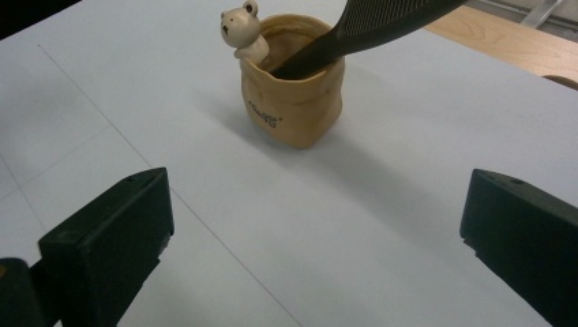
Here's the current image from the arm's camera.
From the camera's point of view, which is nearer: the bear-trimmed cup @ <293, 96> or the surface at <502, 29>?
Closer: the bear-trimmed cup @ <293, 96>
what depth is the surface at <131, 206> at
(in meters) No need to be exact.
0.07m or so.
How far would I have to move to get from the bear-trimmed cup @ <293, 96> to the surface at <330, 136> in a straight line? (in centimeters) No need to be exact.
Straight line: 7cm.
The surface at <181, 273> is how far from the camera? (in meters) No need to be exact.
Estimated at 0.21m.
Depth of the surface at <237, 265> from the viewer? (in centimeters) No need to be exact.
Its depth is about 21cm.
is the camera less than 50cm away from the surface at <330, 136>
Yes
